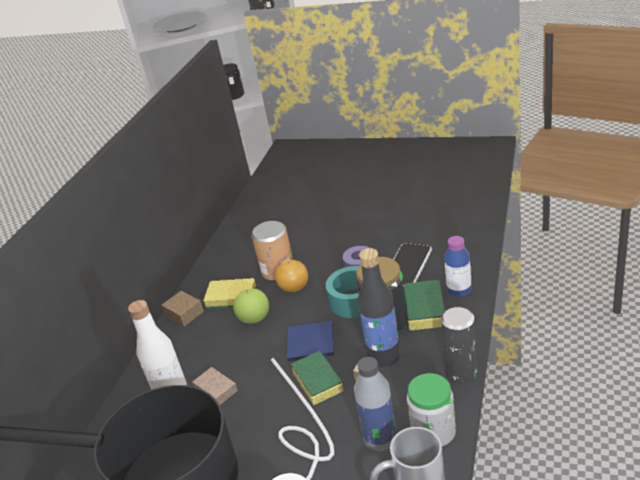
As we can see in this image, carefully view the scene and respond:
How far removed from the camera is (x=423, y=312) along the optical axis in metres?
1.37

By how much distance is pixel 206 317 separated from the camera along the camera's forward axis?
1506 mm

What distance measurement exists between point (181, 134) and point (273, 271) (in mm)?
501

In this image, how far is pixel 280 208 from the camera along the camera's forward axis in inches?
71.12

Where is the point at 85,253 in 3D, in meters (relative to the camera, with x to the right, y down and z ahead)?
(-0.473, 0.027, 1.475)

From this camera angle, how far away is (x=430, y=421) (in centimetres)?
110.9

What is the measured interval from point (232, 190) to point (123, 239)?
1.875 feet

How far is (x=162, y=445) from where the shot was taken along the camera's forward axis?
123.8cm

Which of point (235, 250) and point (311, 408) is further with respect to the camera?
point (235, 250)

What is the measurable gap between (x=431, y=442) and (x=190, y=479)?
351 mm

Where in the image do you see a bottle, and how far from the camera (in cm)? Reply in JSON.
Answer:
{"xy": [374, 406], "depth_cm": 110.2}

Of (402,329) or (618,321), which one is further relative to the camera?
(618,321)

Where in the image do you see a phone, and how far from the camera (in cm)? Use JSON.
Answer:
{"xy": [412, 260], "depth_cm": 153.7}

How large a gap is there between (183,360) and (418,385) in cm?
50.3

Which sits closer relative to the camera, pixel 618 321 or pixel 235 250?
pixel 235 250

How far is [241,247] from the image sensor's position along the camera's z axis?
1.69m

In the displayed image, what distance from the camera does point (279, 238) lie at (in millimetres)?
1512

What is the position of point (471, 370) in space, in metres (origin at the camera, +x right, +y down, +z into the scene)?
(0.255, 0.219, 1.230)

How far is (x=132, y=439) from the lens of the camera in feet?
3.96
